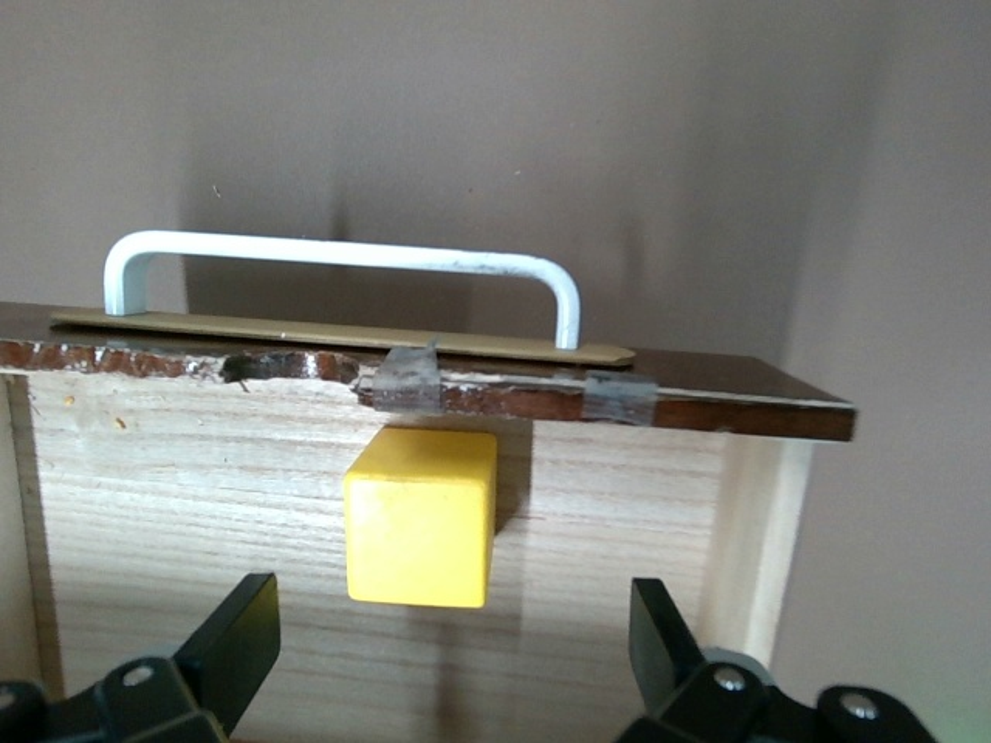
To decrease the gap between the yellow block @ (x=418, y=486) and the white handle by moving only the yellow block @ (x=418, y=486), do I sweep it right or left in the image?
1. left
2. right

1. left

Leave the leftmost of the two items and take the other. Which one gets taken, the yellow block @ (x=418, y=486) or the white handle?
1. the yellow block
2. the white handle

1. the yellow block

